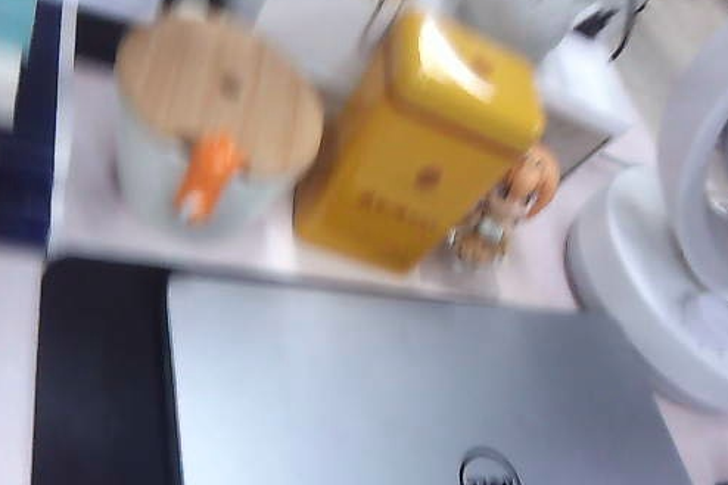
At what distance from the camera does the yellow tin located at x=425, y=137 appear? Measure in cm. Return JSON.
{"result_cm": 34.7}
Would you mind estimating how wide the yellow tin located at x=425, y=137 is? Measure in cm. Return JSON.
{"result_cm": 9.4}
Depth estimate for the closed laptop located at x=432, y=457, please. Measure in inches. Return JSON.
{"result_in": 13.7}
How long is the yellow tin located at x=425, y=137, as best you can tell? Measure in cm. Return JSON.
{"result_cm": 14.6}
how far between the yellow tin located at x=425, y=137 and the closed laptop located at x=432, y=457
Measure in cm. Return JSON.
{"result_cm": 16.6}
